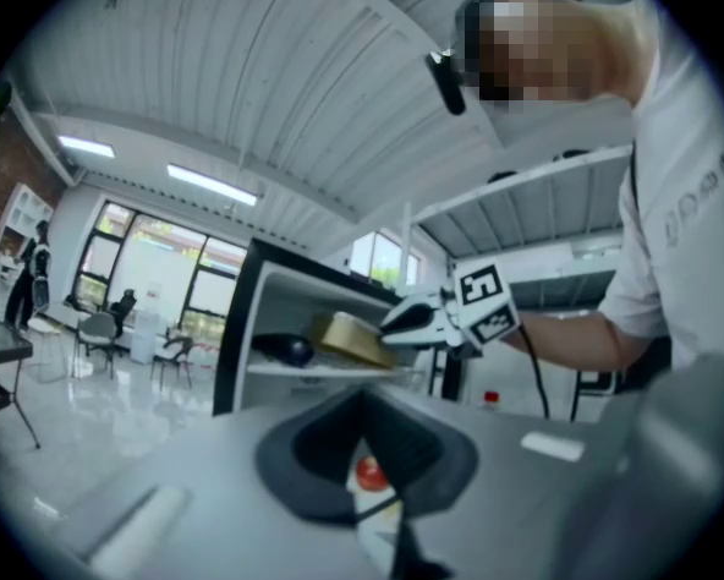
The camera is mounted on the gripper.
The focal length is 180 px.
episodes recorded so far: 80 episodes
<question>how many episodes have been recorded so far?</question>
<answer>80 episodes</answer>
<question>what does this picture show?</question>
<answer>a fisheye view of someone in a white shirt reaching a marker-covered gripper toward a yellowish box in a small open fridge-like cabinet.</answer>
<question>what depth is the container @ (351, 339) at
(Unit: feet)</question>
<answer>0.8</answer>
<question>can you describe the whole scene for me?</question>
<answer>a person in a white shirt is using a hand-held gripper with black and white markers on it, reaching toward a small open cabinet that looks like a mini fridge. there's a yellowish box and a dark rounded object on its shelf, and a red round thing near the camera's own gripper. behind it is a bright room with chairs, big windows, a shiny floor and a corrugated ceiling.</answer>
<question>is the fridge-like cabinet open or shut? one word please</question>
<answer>open</answer>
